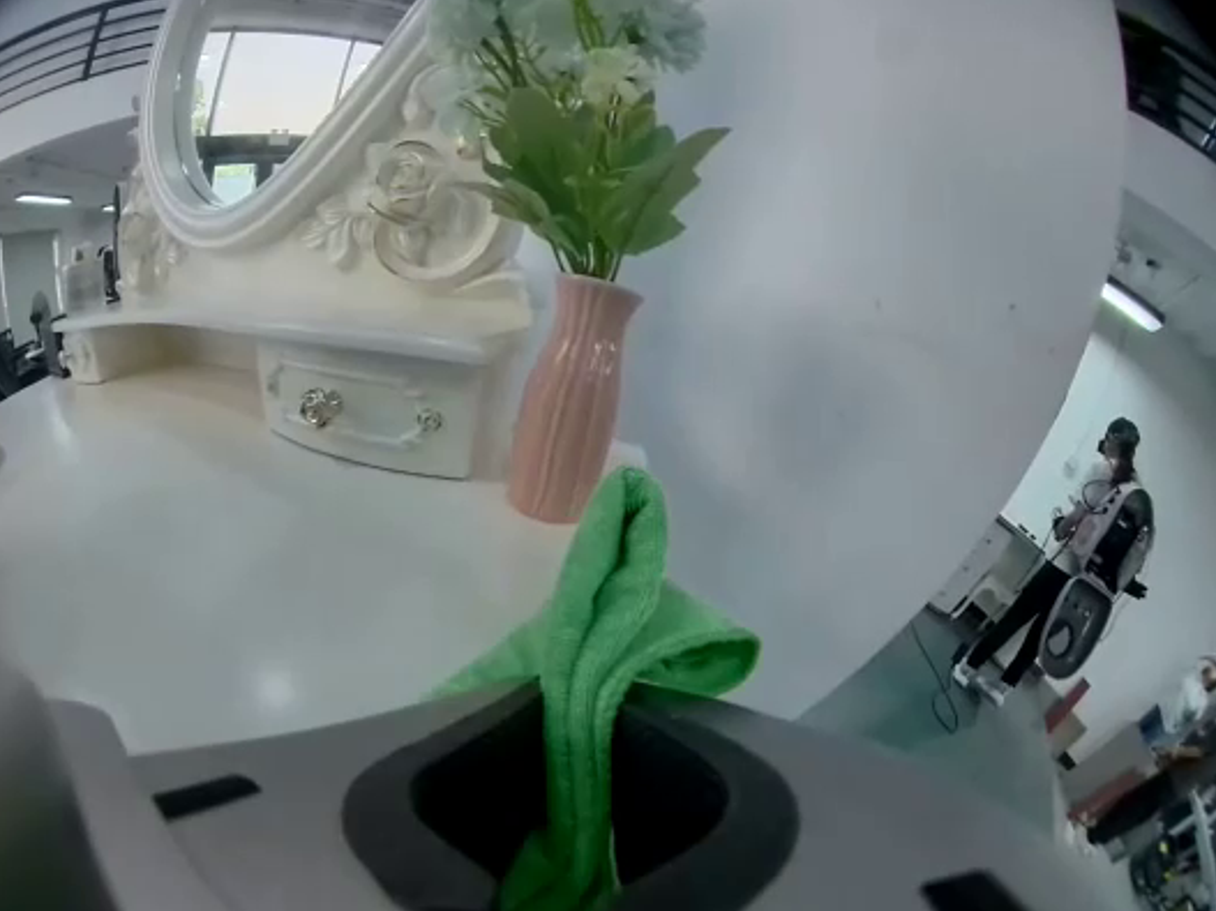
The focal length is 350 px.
How wide does the vase @ (566, 400) measure? Answer: Approx. 4.8 cm.
Is the cloth @ (614, 616) nearer the camera than the vase @ (566, 400), or is it the reverse? Answer: The cloth.
